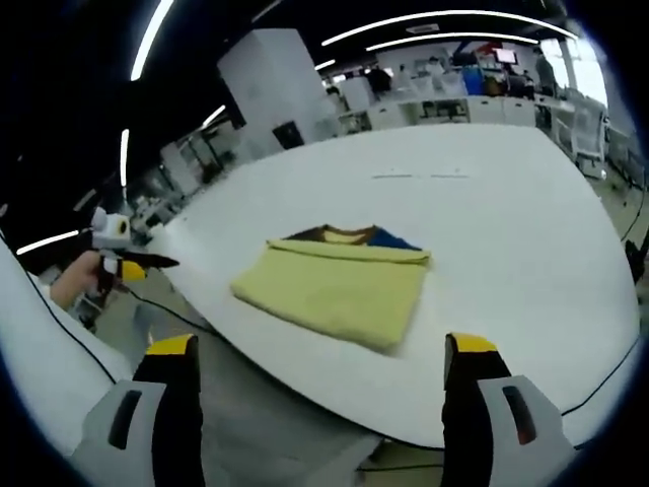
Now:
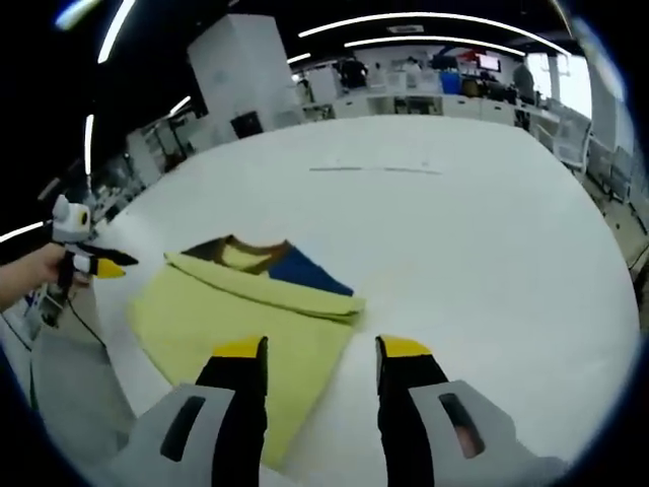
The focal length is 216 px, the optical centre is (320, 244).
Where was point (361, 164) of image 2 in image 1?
[411, 172]
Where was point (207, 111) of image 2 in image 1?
[244, 122]
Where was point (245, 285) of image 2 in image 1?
[354, 252]
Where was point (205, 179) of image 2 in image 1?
[271, 185]
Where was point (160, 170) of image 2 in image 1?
[198, 181]
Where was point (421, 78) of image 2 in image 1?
[446, 82]
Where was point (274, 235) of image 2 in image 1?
[361, 223]
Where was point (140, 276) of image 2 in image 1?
[236, 262]
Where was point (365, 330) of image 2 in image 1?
[433, 268]
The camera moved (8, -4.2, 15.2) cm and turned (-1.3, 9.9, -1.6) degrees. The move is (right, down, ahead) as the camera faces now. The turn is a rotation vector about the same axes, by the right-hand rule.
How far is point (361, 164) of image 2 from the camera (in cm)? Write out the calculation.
Match in image 1: (411, 172)
Lens distortion: too large to triangulate
Depth ≈ 43.9 cm
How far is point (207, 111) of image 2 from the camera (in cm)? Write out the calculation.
Match in image 1: (244, 122)
Lens distortion: too large to triangulate
Depth ≈ 261.6 cm
